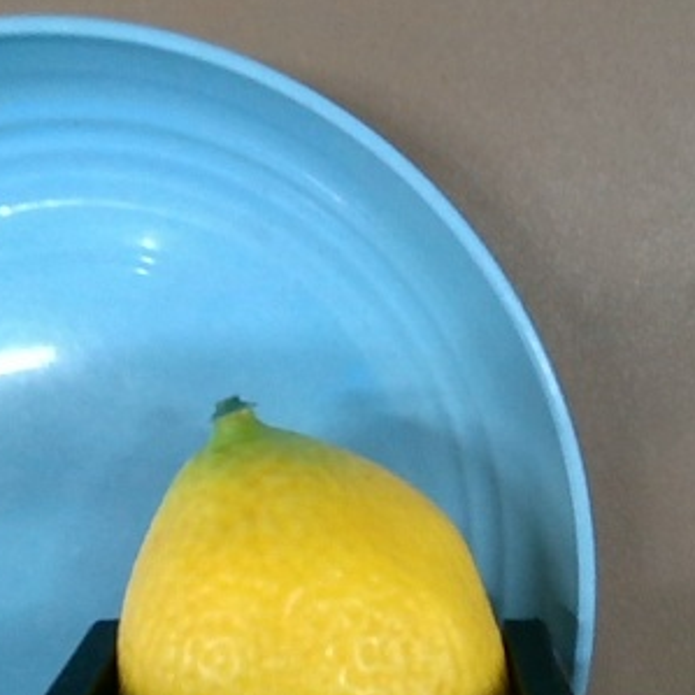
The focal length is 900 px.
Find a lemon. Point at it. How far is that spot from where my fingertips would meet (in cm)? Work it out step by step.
Where the fingertips would meet: at (320, 652), depth ≈ 16.4 cm
Lemon: at (314, 686), depth ≈ 11.9 cm
Ahead = object depth - fingertip depth = 11.9 - 16.4 = -4.5 cm
Right of the fingertips ≈ 0.2 cm
Down from the fingertips ≈ -1.2 cm
Total distance = sqrt(ahead^2 + right^2 + down^2) = sqrt((-4.5)^2 + 0.2^2 + (-1.2)^2) = 4.7 cm
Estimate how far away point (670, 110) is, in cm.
17.5
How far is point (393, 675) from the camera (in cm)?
12.2
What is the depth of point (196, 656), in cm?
12.4
